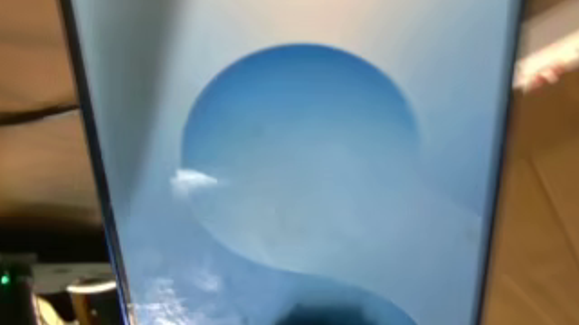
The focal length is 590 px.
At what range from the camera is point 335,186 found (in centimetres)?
10.7

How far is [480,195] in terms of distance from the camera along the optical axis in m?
0.105

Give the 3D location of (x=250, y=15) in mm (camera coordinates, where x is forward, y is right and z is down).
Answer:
(94, -6, -23)

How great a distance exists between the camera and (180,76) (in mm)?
101

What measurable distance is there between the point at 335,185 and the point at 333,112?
0.014m

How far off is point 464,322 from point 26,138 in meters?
0.269

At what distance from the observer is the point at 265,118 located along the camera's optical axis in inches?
4.05

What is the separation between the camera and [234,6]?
94 millimetres

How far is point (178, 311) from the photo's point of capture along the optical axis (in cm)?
12.3

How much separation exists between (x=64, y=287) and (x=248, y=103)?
41.9 cm

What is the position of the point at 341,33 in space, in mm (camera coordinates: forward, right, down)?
(94, 8, -20)

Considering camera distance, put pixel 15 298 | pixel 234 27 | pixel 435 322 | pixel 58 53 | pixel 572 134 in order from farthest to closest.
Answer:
pixel 572 134 > pixel 15 298 > pixel 58 53 > pixel 435 322 > pixel 234 27

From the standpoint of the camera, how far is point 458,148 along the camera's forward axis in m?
0.101

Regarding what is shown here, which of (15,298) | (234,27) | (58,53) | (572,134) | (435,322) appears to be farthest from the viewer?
(572,134)

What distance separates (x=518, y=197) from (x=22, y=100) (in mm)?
649

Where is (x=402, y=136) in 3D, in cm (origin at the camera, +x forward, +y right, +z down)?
(10.1, 2.0, -0.4)

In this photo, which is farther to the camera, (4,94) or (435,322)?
(4,94)

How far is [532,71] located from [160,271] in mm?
350

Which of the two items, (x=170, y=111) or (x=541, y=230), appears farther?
(x=541, y=230)

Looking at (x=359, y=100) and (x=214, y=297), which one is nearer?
(x=359, y=100)

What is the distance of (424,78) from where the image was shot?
96 mm

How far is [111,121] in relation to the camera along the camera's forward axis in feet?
0.349

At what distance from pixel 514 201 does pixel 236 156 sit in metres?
0.731
